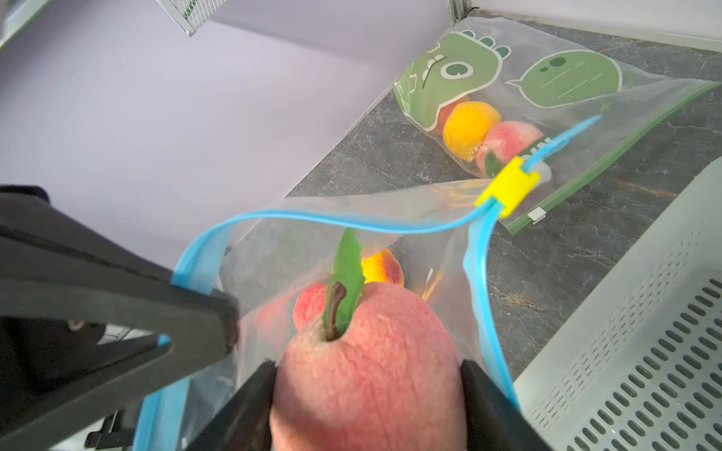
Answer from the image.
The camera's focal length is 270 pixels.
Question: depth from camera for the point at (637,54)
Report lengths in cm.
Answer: 35.6 centimetres

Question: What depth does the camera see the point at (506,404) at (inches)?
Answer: 2.8 inches

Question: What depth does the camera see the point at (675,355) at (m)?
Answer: 0.221 metres

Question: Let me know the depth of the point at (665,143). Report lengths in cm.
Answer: 29.4 centimetres

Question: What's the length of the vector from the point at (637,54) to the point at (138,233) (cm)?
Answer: 84.3 centimetres

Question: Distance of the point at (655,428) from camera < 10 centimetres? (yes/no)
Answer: no

